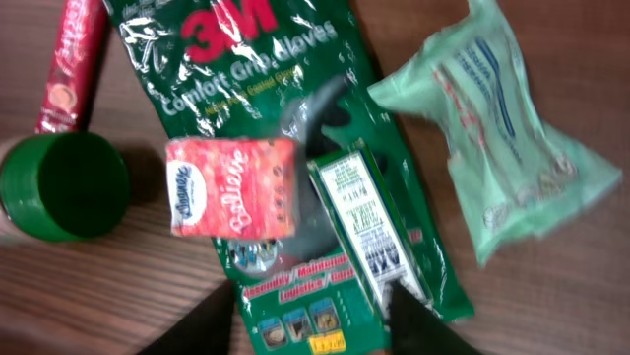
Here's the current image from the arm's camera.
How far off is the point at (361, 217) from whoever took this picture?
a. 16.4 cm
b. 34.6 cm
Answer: a.
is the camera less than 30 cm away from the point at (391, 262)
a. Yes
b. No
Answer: a.
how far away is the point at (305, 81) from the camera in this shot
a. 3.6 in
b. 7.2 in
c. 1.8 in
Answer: b.
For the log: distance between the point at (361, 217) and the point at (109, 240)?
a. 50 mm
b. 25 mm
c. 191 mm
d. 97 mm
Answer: c.
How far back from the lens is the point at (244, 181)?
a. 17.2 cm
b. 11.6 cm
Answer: a.
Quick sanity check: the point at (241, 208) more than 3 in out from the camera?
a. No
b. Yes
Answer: b.
